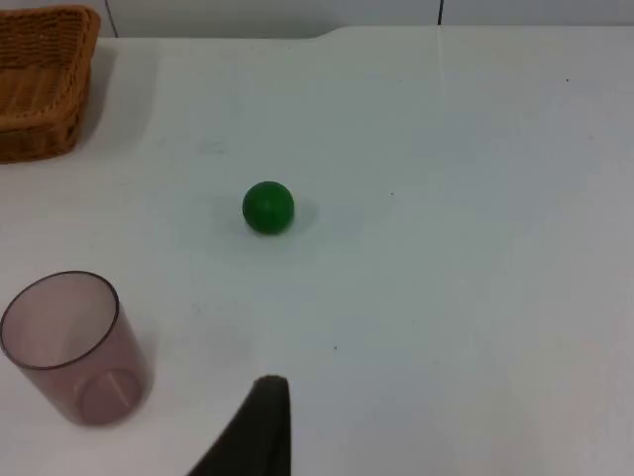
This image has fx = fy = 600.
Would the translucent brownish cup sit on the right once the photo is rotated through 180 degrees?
yes
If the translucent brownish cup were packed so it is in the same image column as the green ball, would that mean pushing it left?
no
